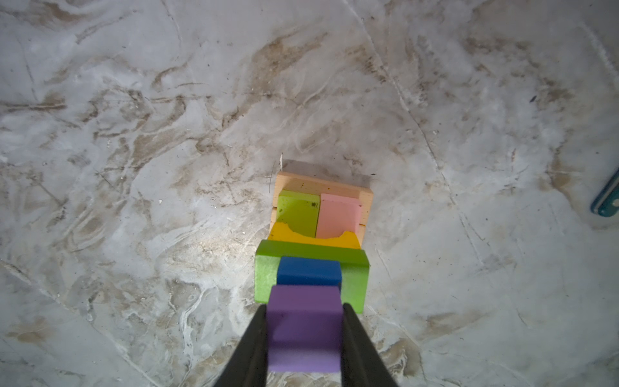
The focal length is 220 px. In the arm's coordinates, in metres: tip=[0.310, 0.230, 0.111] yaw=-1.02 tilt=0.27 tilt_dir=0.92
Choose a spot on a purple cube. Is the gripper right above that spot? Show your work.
Purple cube: at (304, 308)
Spot straight below the gripper: (302, 315)
Error right in the picture ≈ 0.002 m
Error up in the picture ≈ 0.011 m
Picture right, in the arm's axes = (cos(yaw), sin(yaw)) = (cos(-1.02), sin(-1.02)) = (0.523, -0.852)
Picture up, in the arm's axes = (-sin(yaw), cos(yaw)) = (0.852, 0.523)
Move = error right × picture right + error up × picture up = 0.002 × (0.523, -0.852) + 0.011 × (0.852, 0.523) = (0.010, 0.004) m
New position = tip + move = (0.310, 0.230) + (0.010, 0.004) = (0.320, 0.234) m
Distance to move = √(0.010² + 0.004²) = 0.011 m
Lined up (within 0.02 m)? 0.011 < 0.02, so yes
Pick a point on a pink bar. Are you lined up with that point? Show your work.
Pink bar: at (340, 210)
Spot straight below the gripper: (302, 315)
Error right in the picture ≈ 0.020 m
Error up in the picture ≈ 0.025 m
Picture right, in the arm's axes = (cos(yaw), sin(yaw)) = (cos(-1.02), sin(-1.02)) = (0.523, -0.852)
Picture up, in the arm's axes = (-sin(yaw), cos(yaw)) = (0.852, 0.523)
Move = error right × picture right + error up × picture up = 0.020 × (0.523, -0.852) + 0.025 × (0.852, 0.523) = (0.032, -0.004) m
New position = tip + move = (0.310, 0.230) + (0.032, -0.004) = (0.342, 0.226) m
Distance to move = √(0.032² + (-0.004)²) = 0.032 m
Lined up (within 0.02 m)? 0.032 ≥ 0.02, so no
